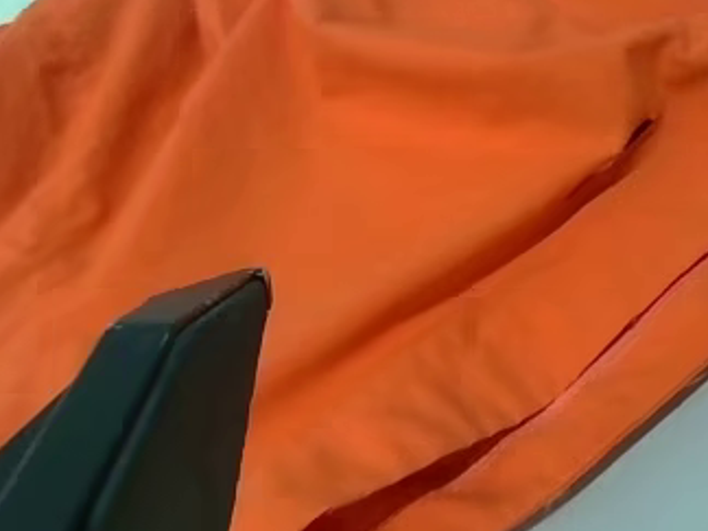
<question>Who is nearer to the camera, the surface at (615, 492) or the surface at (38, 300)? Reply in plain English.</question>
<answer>Of the surface at (615, 492) and the surface at (38, 300), the shallower in depth is the surface at (615, 492).</answer>
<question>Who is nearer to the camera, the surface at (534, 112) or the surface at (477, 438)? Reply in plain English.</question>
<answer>Of the surface at (534, 112) and the surface at (477, 438), the shallower in depth is the surface at (477, 438).</answer>
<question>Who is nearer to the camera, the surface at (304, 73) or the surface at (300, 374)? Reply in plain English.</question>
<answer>Of the surface at (304, 73) and the surface at (300, 374), the shallower in depth is the surface at (300, 374).</answer>
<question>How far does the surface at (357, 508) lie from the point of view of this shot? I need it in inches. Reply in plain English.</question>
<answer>The surface at (357, 508) has a depth from the camera of 9 inches.</answer>
